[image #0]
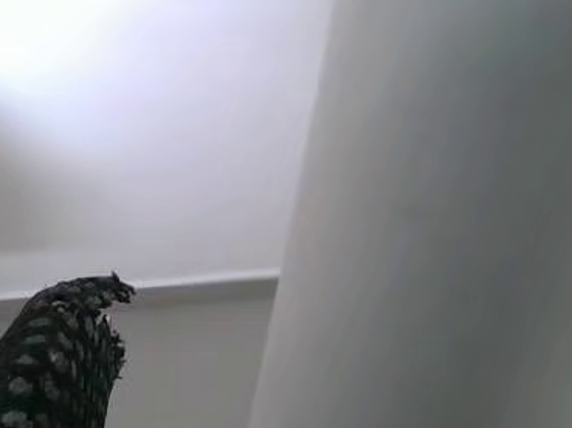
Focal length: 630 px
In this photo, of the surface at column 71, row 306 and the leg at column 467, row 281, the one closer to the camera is the leg at column 467, row 281.
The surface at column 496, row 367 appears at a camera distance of 2 inches.
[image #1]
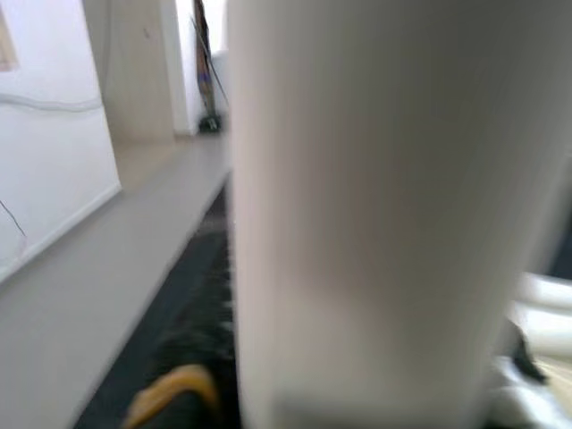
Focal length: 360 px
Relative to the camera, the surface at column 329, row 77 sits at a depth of 2 inches.
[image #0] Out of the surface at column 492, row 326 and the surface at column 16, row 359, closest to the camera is the surface at column 492, row 326.
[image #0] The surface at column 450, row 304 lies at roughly 2 inches from the camera.
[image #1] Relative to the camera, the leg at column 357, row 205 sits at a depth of 2 inches.
